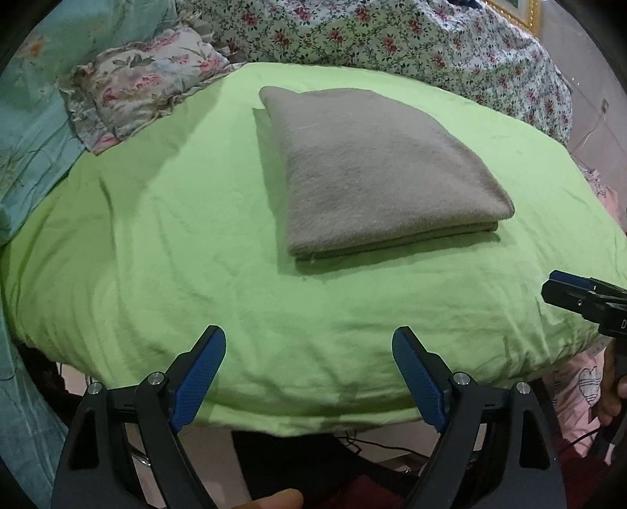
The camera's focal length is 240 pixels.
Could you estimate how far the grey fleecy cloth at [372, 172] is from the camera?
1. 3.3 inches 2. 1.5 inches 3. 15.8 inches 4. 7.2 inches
4.
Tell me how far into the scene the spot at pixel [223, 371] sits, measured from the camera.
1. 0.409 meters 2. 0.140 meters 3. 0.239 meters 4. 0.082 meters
2.
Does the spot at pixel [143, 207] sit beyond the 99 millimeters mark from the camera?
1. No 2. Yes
2.
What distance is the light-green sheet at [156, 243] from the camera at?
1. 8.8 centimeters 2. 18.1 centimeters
2.
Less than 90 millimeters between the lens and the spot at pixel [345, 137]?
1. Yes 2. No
2.
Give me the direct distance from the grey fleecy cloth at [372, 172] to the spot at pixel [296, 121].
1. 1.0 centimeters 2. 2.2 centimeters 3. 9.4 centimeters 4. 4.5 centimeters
3.
